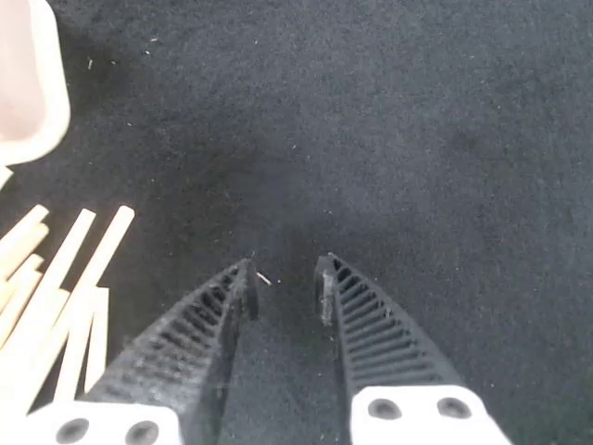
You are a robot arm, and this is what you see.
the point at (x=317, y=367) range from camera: 5.7 inches
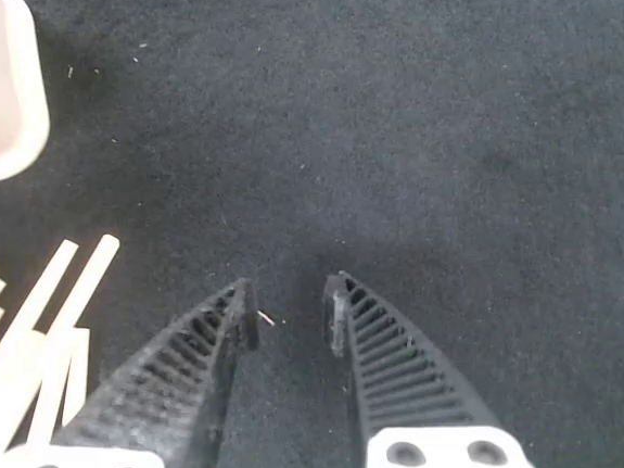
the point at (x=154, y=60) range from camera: 6.7 inches
